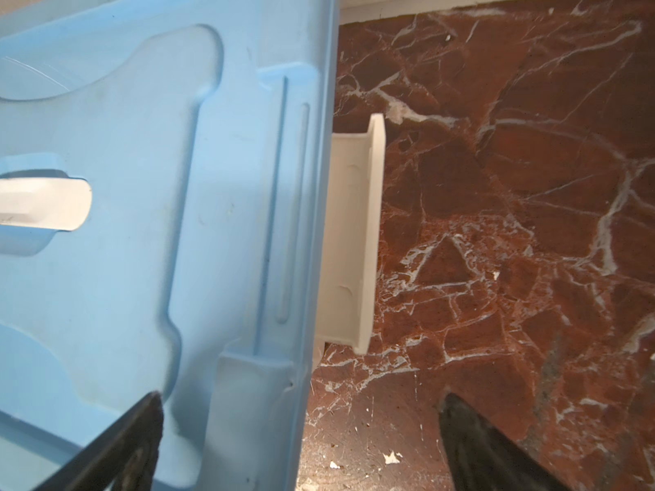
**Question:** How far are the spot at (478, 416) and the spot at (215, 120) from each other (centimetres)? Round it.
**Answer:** about 13 cm

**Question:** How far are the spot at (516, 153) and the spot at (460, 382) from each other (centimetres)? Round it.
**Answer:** about 19 cm

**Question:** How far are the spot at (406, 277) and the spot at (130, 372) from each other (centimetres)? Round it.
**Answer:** about 21 cm

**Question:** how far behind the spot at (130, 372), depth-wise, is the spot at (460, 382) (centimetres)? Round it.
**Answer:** about 13 cm

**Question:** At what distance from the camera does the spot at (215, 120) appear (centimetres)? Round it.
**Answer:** about 11 cm

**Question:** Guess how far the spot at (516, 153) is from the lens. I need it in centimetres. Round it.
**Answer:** about 26 cm

